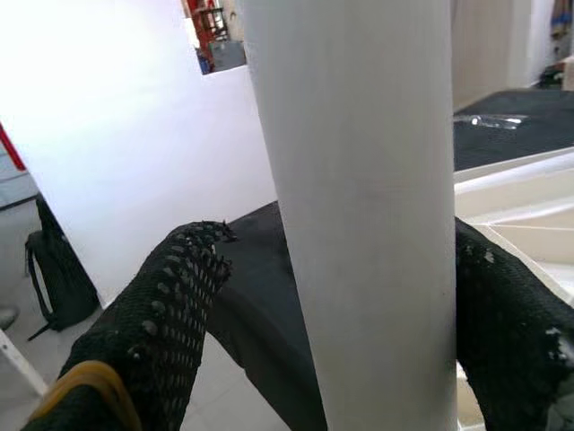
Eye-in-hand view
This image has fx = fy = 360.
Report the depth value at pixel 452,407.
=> About 80 millimetres
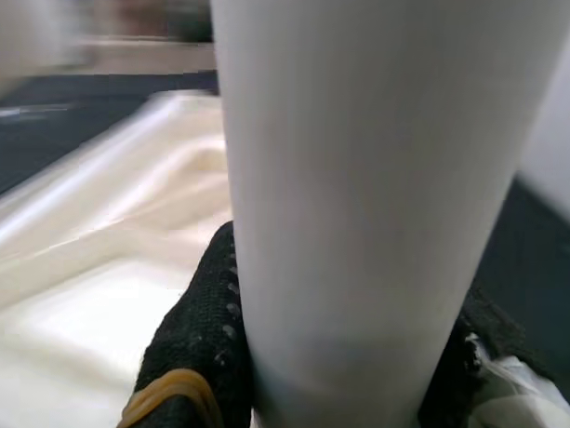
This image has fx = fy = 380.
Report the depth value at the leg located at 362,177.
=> About 50 millimetres
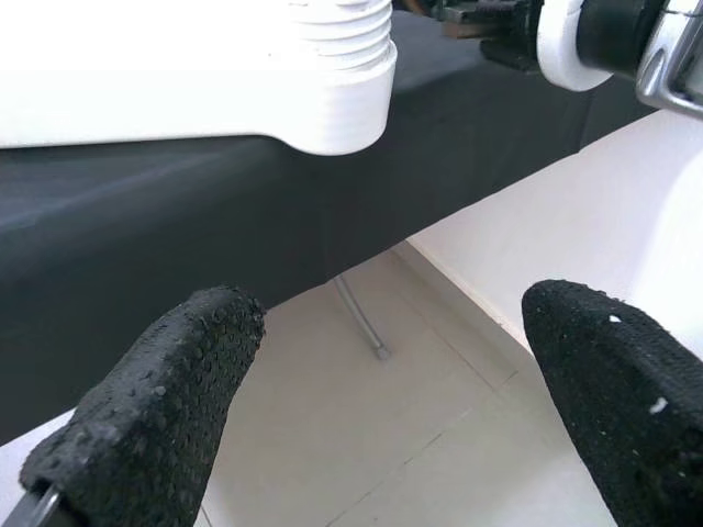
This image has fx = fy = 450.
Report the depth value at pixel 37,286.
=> About 224 millimetres
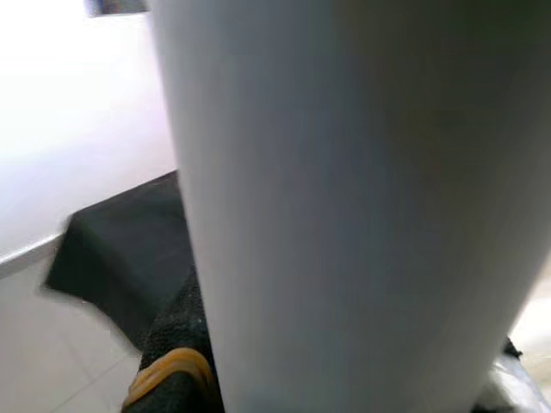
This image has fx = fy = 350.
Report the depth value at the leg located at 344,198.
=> About 46 millimetres
